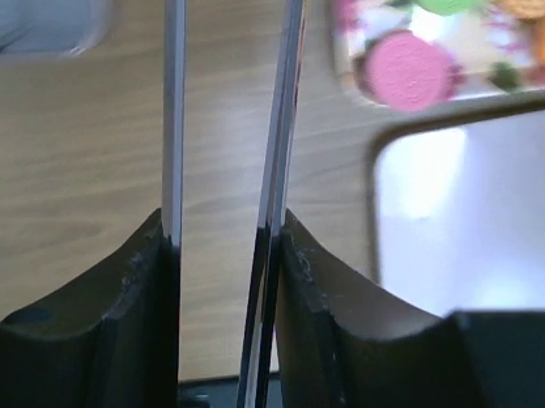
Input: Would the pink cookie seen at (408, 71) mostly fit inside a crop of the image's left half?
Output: No
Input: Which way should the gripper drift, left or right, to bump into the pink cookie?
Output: Right
